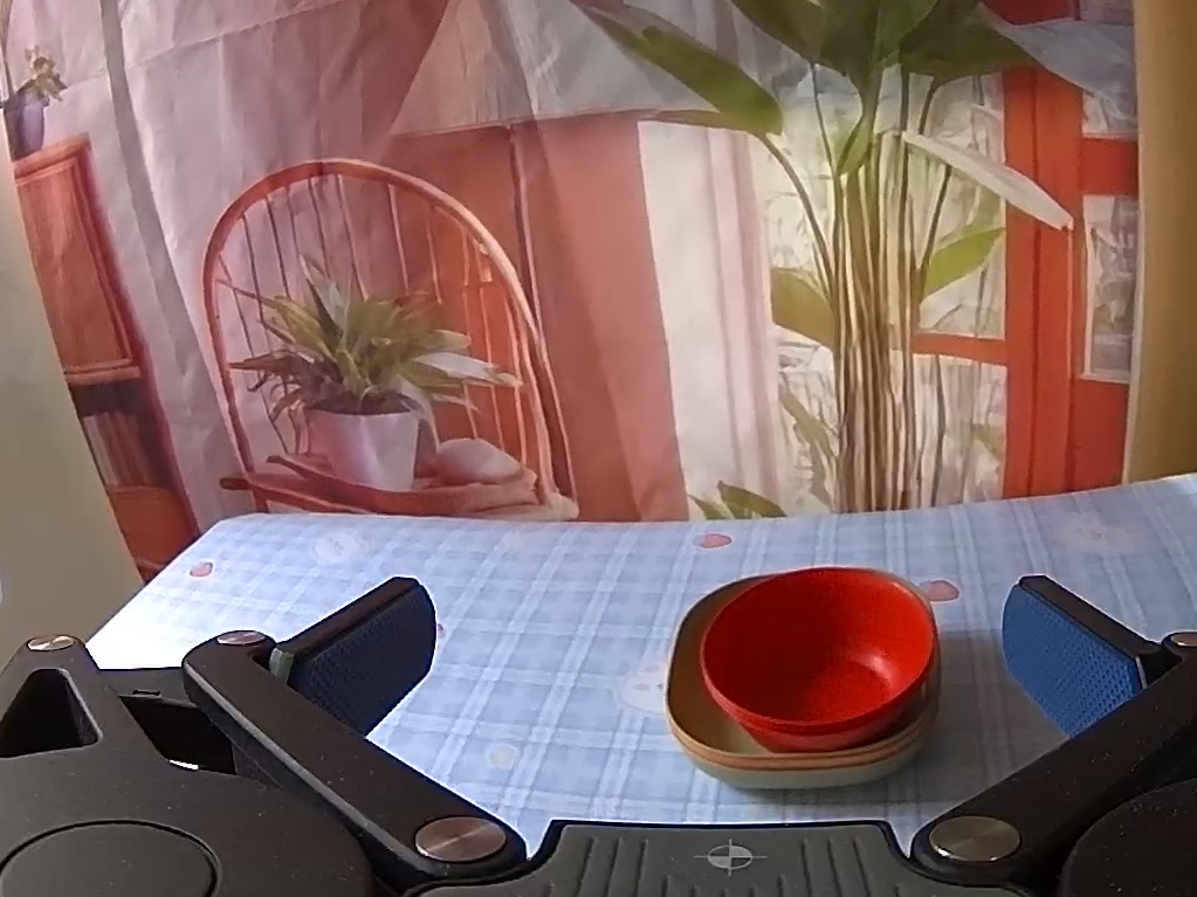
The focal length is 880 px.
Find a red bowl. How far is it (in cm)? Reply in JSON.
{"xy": [816, 661], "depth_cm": 47.4}
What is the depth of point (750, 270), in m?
0.712
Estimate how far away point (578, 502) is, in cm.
84.2
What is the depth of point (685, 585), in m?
0.620
